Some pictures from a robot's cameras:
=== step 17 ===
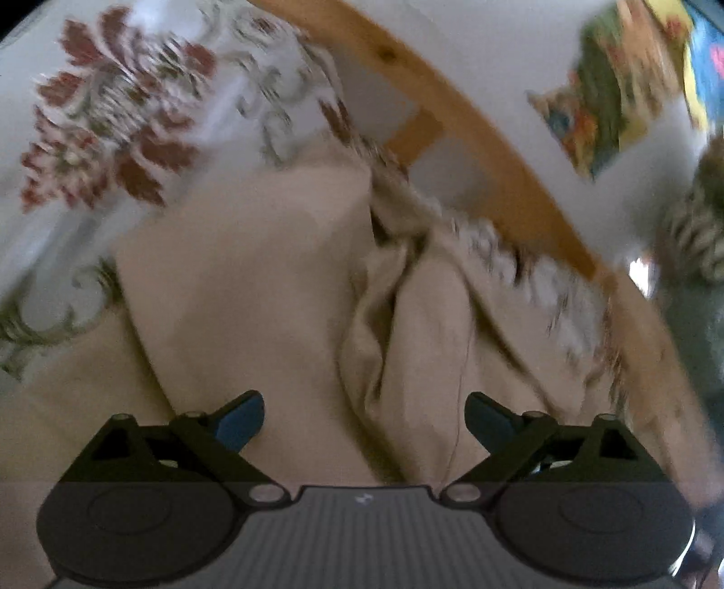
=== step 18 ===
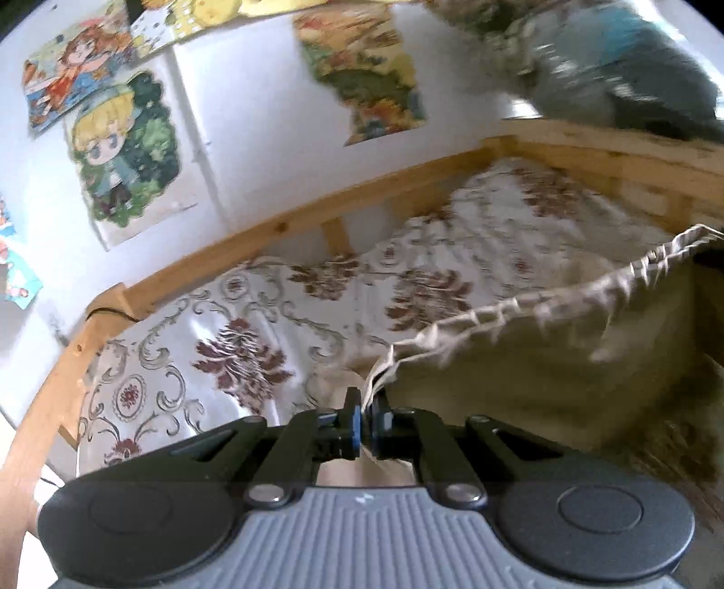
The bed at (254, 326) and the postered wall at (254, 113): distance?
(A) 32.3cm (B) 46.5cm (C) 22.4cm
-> B
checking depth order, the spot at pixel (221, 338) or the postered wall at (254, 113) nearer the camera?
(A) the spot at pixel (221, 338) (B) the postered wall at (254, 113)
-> A
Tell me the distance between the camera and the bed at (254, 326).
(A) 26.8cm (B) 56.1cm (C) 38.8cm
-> B
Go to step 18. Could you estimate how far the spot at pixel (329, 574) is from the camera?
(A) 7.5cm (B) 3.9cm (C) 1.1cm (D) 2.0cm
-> B
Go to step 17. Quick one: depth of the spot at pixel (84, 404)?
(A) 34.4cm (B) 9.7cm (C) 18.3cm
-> B
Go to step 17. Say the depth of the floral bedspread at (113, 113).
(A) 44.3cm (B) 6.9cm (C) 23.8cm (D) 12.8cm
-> D
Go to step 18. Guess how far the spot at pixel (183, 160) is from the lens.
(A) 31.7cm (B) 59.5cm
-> B
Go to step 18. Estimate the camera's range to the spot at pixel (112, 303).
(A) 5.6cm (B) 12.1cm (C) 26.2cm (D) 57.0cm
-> D
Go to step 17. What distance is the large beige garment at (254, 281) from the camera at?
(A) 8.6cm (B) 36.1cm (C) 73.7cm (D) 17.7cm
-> D
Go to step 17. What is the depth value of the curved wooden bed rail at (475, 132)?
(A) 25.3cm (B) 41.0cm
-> B
